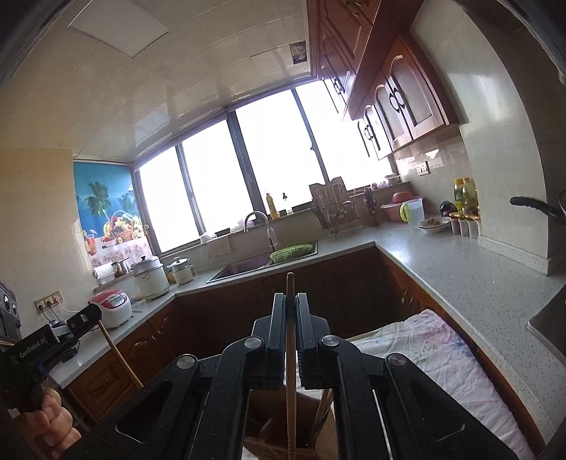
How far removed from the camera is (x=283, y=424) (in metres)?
0.21

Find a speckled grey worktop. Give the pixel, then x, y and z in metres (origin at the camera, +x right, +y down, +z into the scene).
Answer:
(460, 262), at (0.570, 0.064, 0.551)

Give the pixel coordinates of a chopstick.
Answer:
[291, 372]

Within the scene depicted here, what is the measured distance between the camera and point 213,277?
152.2 centimetres

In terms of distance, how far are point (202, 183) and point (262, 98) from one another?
102.3 cm

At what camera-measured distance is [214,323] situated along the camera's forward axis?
55.83 inches

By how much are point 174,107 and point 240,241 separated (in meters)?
1.35

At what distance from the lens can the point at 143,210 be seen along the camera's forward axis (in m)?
2.08

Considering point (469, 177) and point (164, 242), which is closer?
point (469, 177)

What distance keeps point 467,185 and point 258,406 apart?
115.0 cm

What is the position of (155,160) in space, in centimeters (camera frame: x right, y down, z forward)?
(-147.8, -92.5, 199.9)

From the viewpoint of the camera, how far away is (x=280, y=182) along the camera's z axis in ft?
6.21

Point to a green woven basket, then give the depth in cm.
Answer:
(294, 252), 135.5 cm

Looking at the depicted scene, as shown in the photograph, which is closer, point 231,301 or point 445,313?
point 445,313

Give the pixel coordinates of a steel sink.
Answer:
(248, 265)

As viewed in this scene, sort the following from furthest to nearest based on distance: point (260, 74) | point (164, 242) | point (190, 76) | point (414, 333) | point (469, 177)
point (164, 242) → point (260, 74) → point (190, 76) → point (469, 177) → point (414, 333)

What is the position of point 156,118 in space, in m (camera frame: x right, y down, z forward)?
(-1.172, -1.111, 1.450)

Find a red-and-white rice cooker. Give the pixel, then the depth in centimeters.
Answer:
(111, 306), 91.5 centimeters

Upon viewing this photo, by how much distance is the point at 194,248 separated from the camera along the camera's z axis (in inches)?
75.88

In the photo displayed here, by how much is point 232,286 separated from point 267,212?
2.595 feet

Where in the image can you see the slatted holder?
(269, 439)

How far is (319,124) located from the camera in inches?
68.84

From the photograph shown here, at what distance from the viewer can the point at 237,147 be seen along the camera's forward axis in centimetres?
187.5
